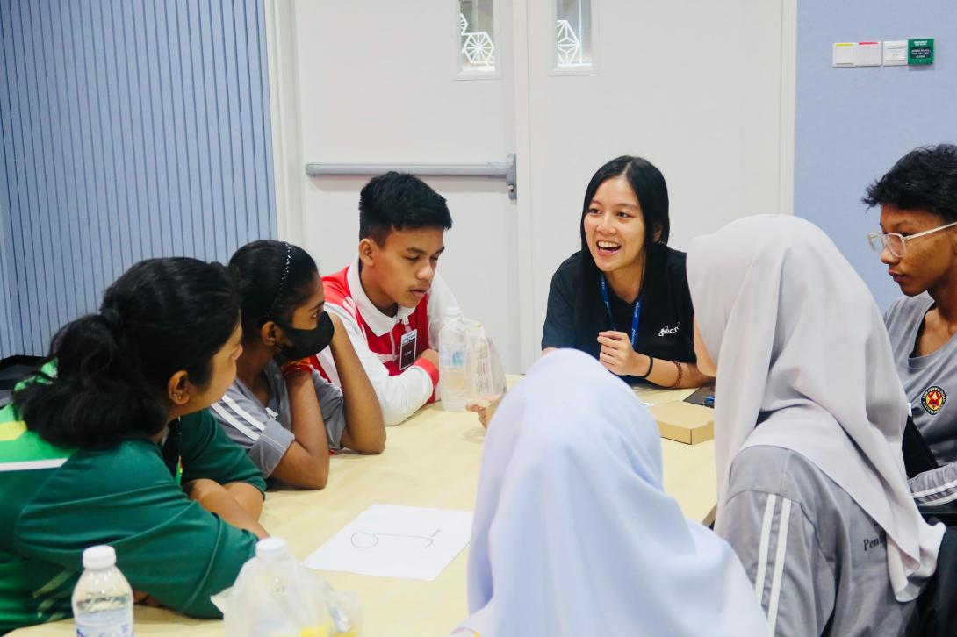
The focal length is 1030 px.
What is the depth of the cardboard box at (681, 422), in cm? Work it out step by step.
Endpoints: (648, 409), (712, 409)
True size ≈ 13.9 cm
Apparent size = 712 - 648 = 64 px
Distance = focal length · true size / apparent size = 1030 · 13.9 / 64 = 223.7 cm
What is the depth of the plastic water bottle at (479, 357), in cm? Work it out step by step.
Endpoints: (472, 320), (480, 400)
True size ≈ 18.9 cm
Apparent size = √((480 - 472)² + (400 - 320)²) = 80 px
Distance = focal length · true size / apparent size = 1030 · 18.9 / 80 = 243.3 cm
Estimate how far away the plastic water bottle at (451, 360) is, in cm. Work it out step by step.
Endpoints: (455, 309), (455, 411)
True size ≈ 24.3 cm
Apparent size = 411 - 309 = 102 px
Distance = focal length · true size / apparent size = 1030 · 24.3 / 102 = 245.4 cm
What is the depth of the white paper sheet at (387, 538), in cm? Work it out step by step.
Endpoints: (305, 563), (471, 514)
True size ≈ 29.2 cm
Apparent size = √((471 - 305)² + (563 - 514)²) = 173 px
Distance = focal length · true size / apparent size = 1030 · 29.2 / 173 = 173.8 cm
